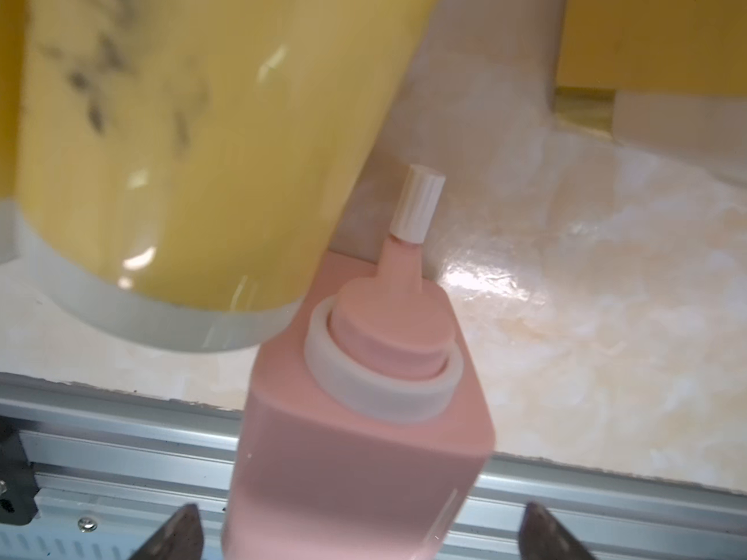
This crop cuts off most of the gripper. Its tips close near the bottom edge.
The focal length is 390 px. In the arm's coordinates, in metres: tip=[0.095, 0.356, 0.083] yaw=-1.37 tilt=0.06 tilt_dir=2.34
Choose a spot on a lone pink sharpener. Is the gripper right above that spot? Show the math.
Lone pink sharpener: at (353, 459)
Spot straight below the gripper: (363, 531)
Error right in the image ≈ -0.002 m
Error up in the image ≈ 0.029 m
Image right, in the arm's axes = (cos(yaw), sin(yaw)) = (cos(-1.37), sin(-1.37)) = (0.199, -0.980)
Image up, in the arm's axes = (-sin(yaw), cos(yaw)) = (0.980, 0.199)
Move = error right × image right + error up × image up = -0.002 × (0.199, -0.980) + 0.029 × (0.980, 0.199) = (0.028, 0.008) m
Target = tip + move = (0.095, 0.356) + (0.028, 0.008) = (0.123, 0.364) m
Length of the move = √(0.028² + 0.008²) = 0.029 m
Lined up (within 0.02 m)? 0.029 ≥ 0.02, so no
